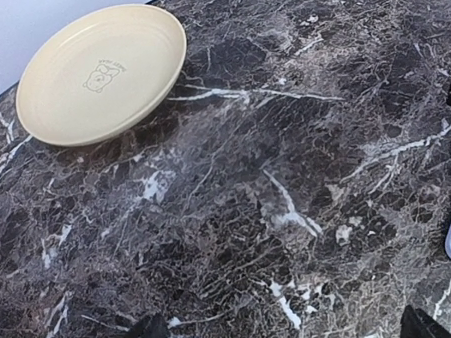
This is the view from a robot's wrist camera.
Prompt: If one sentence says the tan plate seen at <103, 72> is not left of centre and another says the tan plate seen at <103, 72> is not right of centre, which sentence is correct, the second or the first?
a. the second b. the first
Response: a.

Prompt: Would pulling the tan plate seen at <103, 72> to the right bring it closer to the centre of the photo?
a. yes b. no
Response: a.

